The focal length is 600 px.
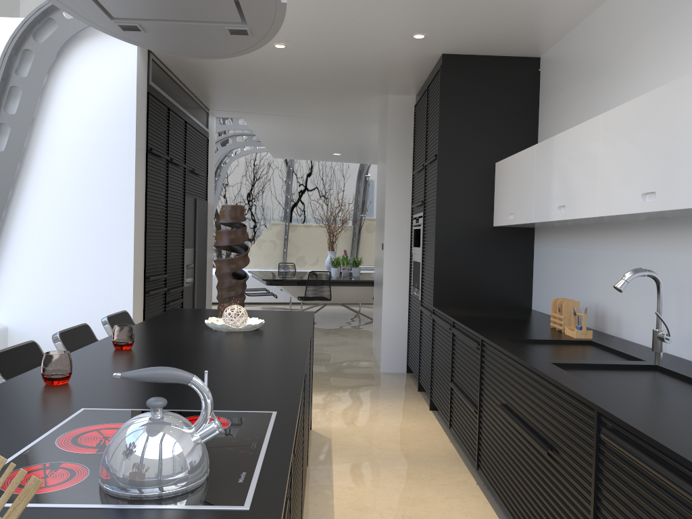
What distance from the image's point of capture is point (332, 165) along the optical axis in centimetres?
1267

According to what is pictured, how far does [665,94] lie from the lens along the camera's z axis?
7.97 ft

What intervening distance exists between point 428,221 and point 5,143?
137 inches

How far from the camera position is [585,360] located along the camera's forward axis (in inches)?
106

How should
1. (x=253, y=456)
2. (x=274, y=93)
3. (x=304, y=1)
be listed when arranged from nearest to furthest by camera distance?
(x=253, y=456)
(x=304, y=1)
(x=274, y=93)

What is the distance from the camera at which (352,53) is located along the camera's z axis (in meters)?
4.88

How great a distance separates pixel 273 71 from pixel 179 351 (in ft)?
11.7

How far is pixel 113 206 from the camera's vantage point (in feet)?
15.4

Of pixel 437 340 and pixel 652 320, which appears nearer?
pixel 652 320

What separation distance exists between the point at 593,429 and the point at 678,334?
1.21m

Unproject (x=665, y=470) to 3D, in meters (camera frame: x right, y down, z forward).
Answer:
(0.82, 0.54, 1.53)

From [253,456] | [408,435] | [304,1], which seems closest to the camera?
[253,456]

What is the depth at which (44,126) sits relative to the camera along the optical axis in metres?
4.67

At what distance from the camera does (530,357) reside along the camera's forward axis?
2.74 meters

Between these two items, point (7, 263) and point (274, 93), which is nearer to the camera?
point (7, 263)

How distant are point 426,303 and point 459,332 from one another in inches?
54.1

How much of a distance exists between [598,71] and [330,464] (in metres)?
2.98

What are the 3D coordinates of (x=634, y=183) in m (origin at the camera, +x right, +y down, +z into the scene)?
(1.28, -0.34, 2.66)

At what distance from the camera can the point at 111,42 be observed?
466 cm

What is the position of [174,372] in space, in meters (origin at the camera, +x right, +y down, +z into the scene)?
(-0.36, 0.24, 1.25)

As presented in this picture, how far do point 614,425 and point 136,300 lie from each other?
3896 mm

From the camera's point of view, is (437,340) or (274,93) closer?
(437,340)

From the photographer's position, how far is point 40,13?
4.51 metres
